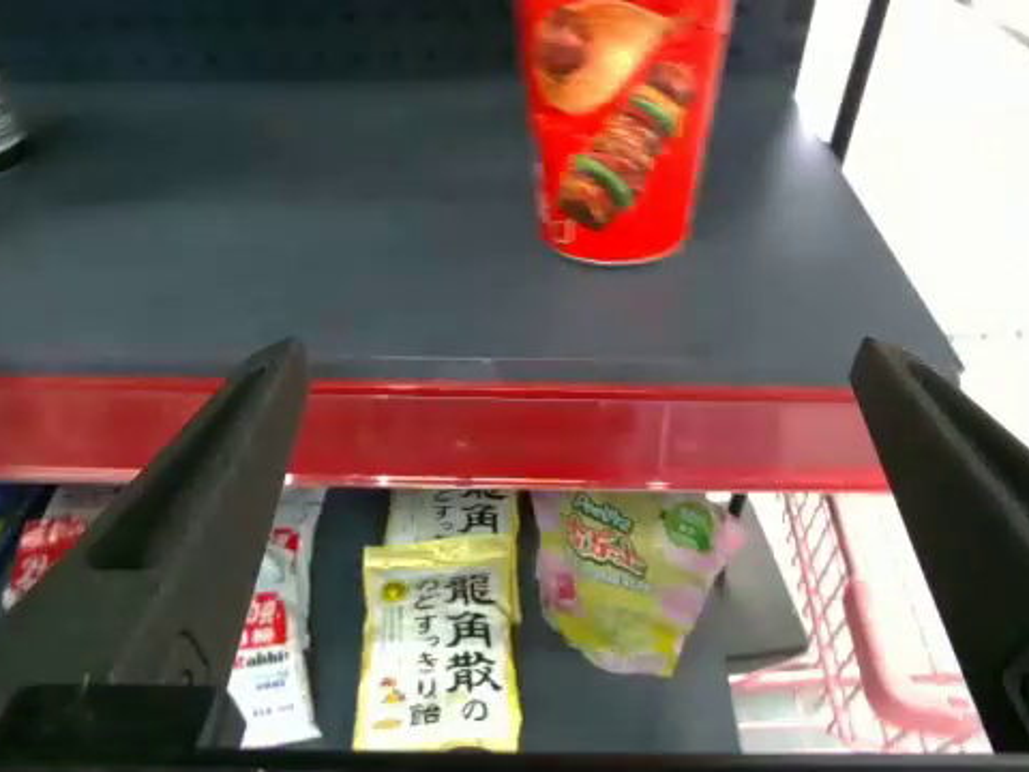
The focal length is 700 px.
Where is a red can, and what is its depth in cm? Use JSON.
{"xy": [622, 56], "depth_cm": 23.6}
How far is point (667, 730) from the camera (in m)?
0.54
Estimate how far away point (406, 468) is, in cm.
24.6
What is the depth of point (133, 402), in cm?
24.2
